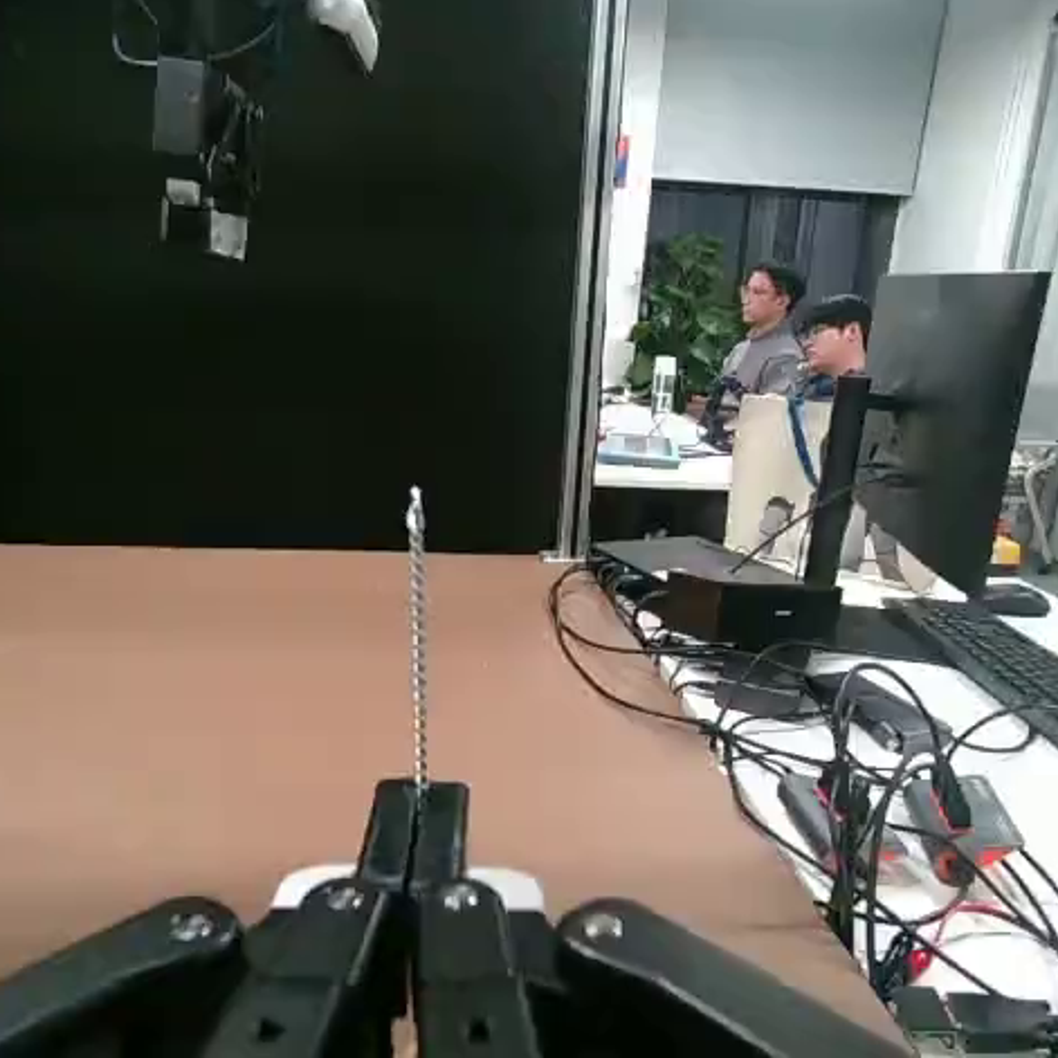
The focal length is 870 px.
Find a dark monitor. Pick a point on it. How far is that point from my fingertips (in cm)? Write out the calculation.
Where the fingertips would meet: at (427, 827), depth ≈ 15.6 cm
Dark monitor: at (953, 338), depth ≈ 94.7 cm
Forward = object depth - fingertip depth = 94.7 - 15.6 = 79.1 cm
Right of the fingertips ≈ 53.3 cm
Down from the fingertips ≈ -25.7 cm
Total distance = sqrt(forward^2 + right^2 + down^2) = sqrt(79.1^2 + 53.3^2 + (-25.7)^2) = 98.8 cm
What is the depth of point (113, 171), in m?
1.168
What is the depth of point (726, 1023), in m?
0.086
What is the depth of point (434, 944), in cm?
9.9
